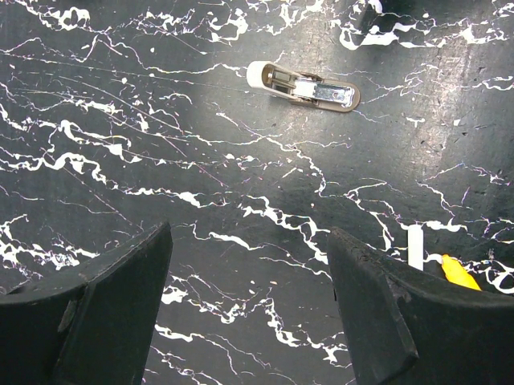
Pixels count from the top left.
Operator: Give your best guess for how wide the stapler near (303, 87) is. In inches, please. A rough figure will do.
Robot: ~1 inch.
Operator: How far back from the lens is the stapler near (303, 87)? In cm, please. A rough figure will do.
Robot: ~29 centimetres.
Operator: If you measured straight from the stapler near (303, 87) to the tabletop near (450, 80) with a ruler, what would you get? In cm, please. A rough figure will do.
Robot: ~13 centimetres.
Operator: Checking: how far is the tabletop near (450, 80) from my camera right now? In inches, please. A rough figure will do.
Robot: ~11 inches.
